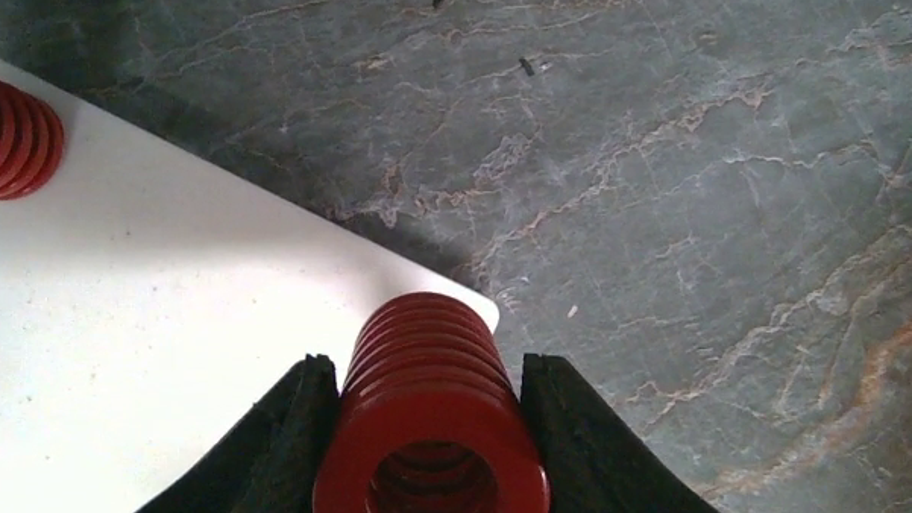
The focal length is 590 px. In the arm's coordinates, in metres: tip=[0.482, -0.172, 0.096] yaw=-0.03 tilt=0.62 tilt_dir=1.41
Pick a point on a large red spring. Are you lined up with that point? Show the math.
Large red spring: at (431, 474)
Spot straight below the gripper: (440, 415)
Gap right in the image ≈ -0.002 m
Gap up in the image ≈ -0.007 m
Image right, in the arm's axes = (cos(yaw), sin(yaw)) = (cos(-0.03), sin(-0.03)) = (1.000, -0.030)
Image up, in the arm's axes = (-sin(yaw), cos(yaw)) = (0.030, 1.000)
Move = gap right · image right + gap up · image up = -0.002 · (1.000, -0.030) + (-0.007) · (0.030, 1.000) = (-0.002, -0.007) m
Target = tip + move = (0.482, -0.172) + (-0.002, -0.007) = (0.480, -0.179) m
Length of the move = √((-0.002)² + (-0.007)²) = 0.007 m
Lined up (within 0.02 m)? 0.007 < 0.02, so yes
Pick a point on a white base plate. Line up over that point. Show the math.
White base plate: at (125, 305)
Spot straight below the gripper: (440, 415)
Gap right in the image ≈ -0.078 m
Gap up in the image ≈ 0.018 m
Image right, in the arm's axes = (cos(yaw), sin(yaw)) = (cos(-0.03), sin(-0.03)) = (1.000, -0.030)
Image up, in the arm's axes = (-sin(yaw), cos(yaw)) = (0.030, 1.000)
Move = gap right · image right + gap up · image up = -0.078 · (1.000, -0.030) + 0.018 · (0.030, 1.000) = (-0.077, 0.020) m
Target = tip + move = (0.482, -0.172) + (-0.077, 0.020) = (0.405, -0.152) m
Length of the move = √((-0.077)² + 0.020²) = 0.080 m
Lined up to begin with (within 0.02 m)? 0.080 ≥ 0.02, so no
